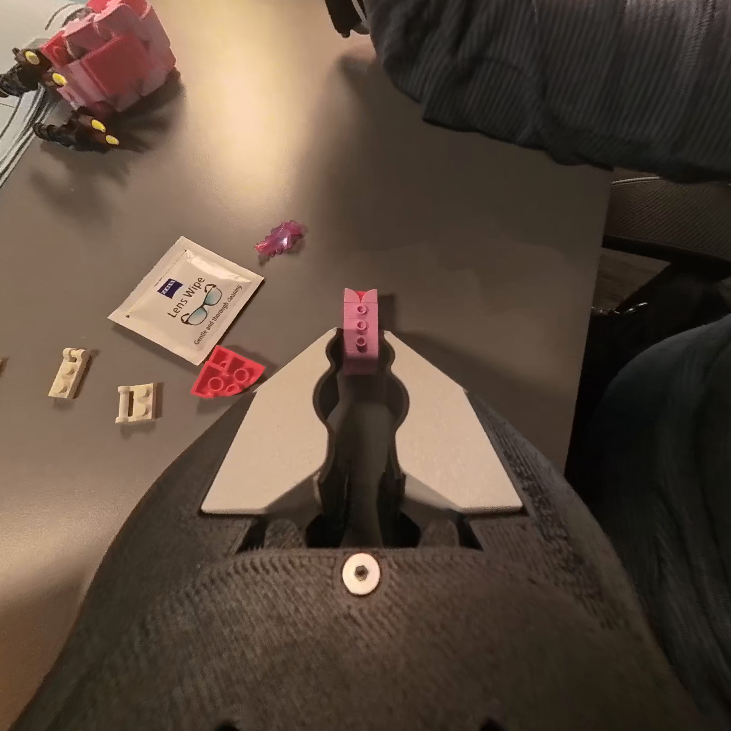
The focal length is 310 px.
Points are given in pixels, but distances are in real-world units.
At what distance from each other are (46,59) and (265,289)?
0.153 m

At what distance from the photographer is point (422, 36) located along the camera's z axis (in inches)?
6.56

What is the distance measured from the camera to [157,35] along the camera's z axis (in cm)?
17.4

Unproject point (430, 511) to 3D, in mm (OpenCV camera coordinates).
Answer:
(14, 32, 68)

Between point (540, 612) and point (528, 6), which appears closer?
point (540, 612)

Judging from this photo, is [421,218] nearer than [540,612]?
No

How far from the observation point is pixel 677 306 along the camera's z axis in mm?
271

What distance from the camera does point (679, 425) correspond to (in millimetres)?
164

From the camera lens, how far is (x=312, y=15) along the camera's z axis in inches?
8.71

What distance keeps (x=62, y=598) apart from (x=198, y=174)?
207 millimetres

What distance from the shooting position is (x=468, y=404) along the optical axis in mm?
91

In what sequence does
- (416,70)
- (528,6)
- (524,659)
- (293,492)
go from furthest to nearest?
(416,70), (528,6), (293,492), (524,659)

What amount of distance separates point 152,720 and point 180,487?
37 mm

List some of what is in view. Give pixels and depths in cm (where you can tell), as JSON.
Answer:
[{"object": "clear pink scrap", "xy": [281, 237]}, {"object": "white wipe sachet", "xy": [185, 298], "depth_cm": 15.1}, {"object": "grey table", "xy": [455, 257], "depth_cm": 17.3}, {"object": "red curved plate", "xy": [224, 374], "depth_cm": 14.0}]

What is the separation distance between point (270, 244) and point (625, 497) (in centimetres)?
24.4

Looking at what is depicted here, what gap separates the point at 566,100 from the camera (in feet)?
0.550

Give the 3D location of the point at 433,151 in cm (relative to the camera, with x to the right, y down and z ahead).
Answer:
(4.3, -13.5, 19.4)

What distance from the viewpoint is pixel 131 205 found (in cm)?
16.6
